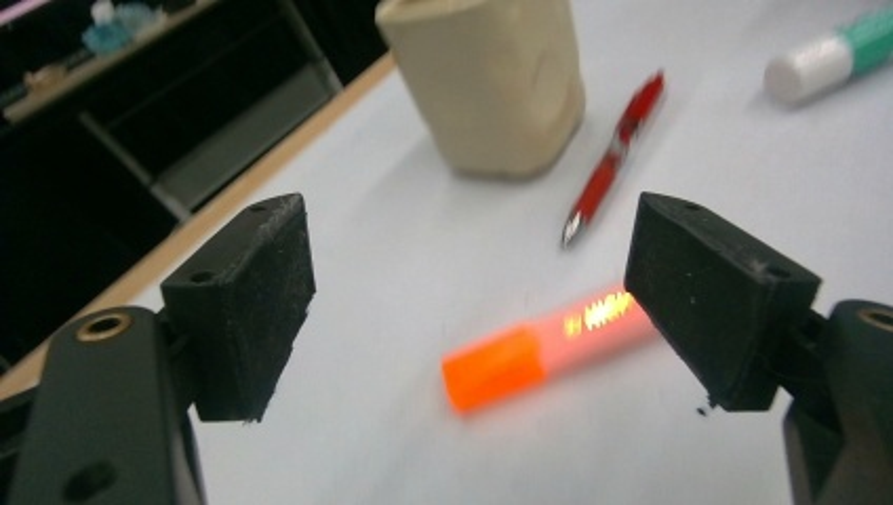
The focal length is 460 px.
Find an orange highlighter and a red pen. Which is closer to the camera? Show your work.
Orange highlighter: at (510, 362), depth ≈ 18.1 cm
Red pen: at (645, 97), depth ≈ 27.5 cm
Depths: 18.1 < 27.5
Closer: orange highlighter
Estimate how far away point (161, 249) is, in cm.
43.9
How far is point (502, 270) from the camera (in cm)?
23.4
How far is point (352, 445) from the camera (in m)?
0.197
